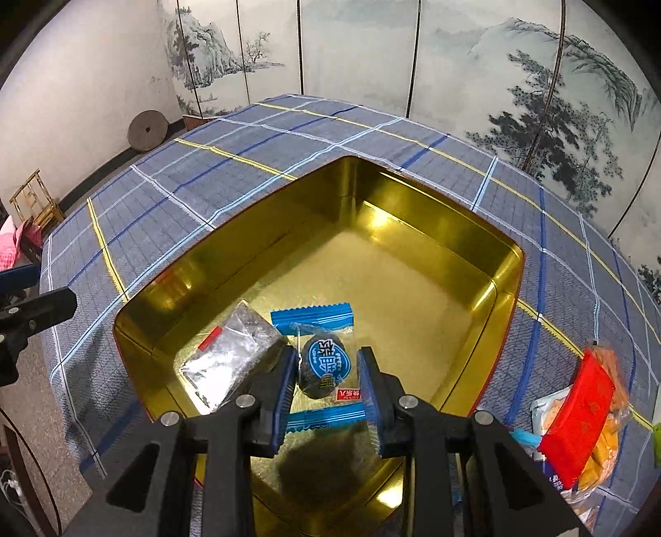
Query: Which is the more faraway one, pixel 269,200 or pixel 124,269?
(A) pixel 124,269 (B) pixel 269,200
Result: (A) pixel 124,269
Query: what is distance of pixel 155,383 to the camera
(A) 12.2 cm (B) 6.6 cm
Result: (A) 12.2 cm
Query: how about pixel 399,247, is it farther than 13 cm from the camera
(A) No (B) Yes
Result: (B) Yes
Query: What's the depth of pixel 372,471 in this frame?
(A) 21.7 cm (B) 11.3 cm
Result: (B) 11.3 cm
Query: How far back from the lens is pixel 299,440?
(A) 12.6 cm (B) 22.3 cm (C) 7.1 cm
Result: (A) 12.6 cm
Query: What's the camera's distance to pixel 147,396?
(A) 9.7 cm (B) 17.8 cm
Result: (A) 9.7 cm
